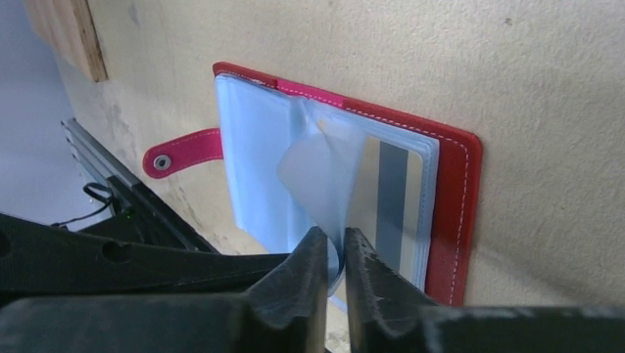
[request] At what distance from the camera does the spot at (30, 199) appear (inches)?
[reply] 27.1 inches.
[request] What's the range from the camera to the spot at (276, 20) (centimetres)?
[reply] 18.1 centimetres.
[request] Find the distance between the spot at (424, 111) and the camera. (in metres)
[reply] 0.138 metres.
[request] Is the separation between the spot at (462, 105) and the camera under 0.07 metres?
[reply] No.
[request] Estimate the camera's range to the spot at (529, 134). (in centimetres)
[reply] 11.3 centimetres.
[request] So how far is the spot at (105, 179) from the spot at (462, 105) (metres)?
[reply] 0.556 metres.
